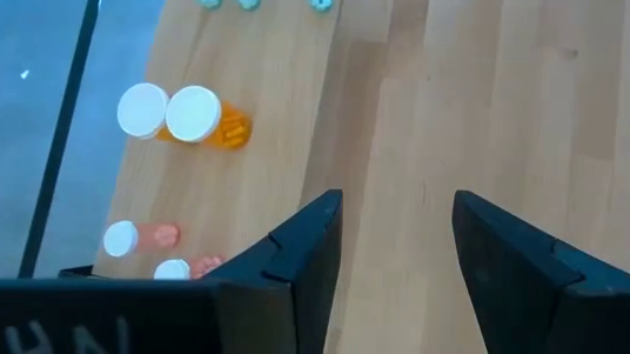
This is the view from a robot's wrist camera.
### For someone behind the camera facing the same way, is the pink bottle at (x=132, y=236) on their right-hand side?
No.

### Say the white cap at (x=142, y=105) is blown rightward. Does it drift toward the edge or the middle of the image?
The middle.

